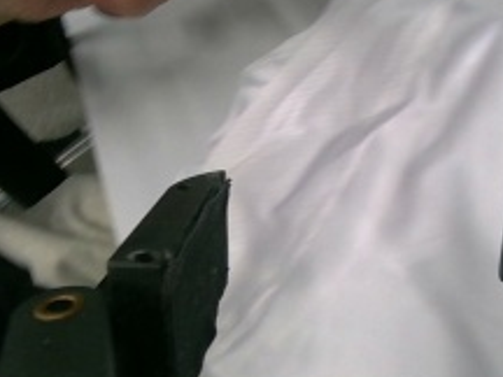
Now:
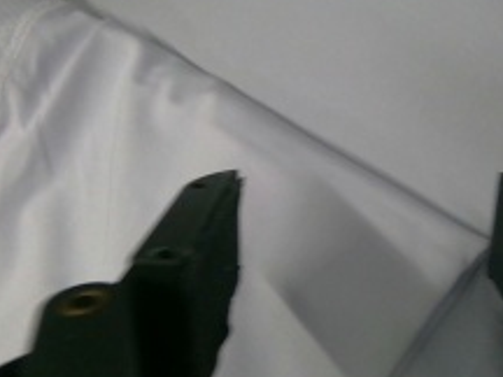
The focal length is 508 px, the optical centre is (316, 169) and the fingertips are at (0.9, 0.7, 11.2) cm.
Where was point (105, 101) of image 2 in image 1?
out of view
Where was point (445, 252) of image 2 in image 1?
out of view
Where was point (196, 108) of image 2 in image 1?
out of view
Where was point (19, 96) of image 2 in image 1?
[430, 76]
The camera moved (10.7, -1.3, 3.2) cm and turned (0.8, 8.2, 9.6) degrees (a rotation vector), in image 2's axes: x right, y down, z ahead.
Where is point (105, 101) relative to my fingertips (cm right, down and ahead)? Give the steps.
Match in image 1: out of view, so can't triangulate
Estimated depth ≈ 16.4 cm
Right of the camera = (x − centre x) × depth ÷ focal length = (105 − 316) × 16.4 ÷ 508 = -6.8 cm
Down from the camera = (y − centre y) × depth ÷ focal length = (101 − 169) × 16.4 ÷ 508 = -2.2 cm
Offset = (right, down, depth) − fingertips = (-6.8, -2.2, 16.4) − (0.9, 0.7, 11.2) = (-7.7, -2.9, 5.2) cm
Between the fingers? no
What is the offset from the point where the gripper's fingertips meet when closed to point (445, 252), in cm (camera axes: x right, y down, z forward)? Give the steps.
Match in image 1: out of view, so can't triangulate
Estimated depth ≈ 11.2 cm
Right of the camera = (x − centre x) × depth ÷ focal length = (445 − 316) × 11.2 ÷ 508 = 2.8 cm
Down from the camera = (y − centre y) × depth ÷ focal length = (252 − 169) × 11.2 ÷ 508 = 1.8 cm
Offset = (right, down, depth) − fingertips = (2.8, 1.8, 11.2) − (0.9, 0.7, 11.2) = (1.9, 1.1, 0.0) cm
Between the fingers? maybe
